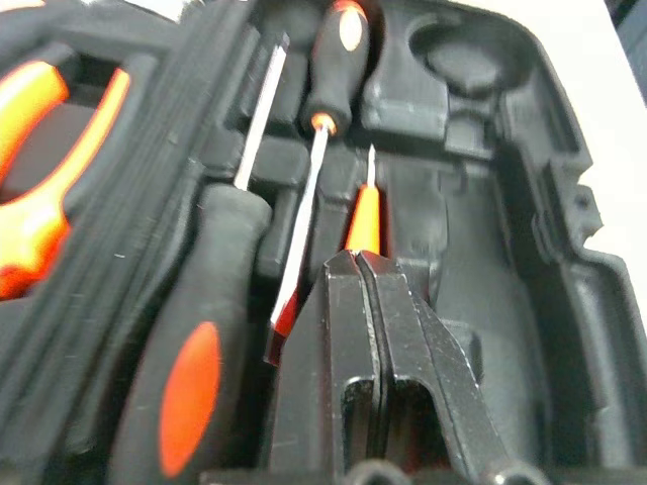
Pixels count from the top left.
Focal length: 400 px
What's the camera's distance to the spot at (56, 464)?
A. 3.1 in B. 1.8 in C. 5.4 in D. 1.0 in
A.
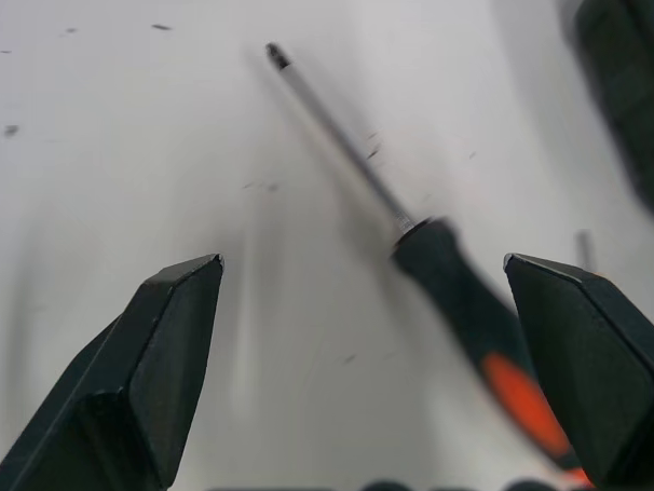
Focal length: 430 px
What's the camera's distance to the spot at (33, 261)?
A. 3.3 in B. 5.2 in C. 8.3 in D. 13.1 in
B.
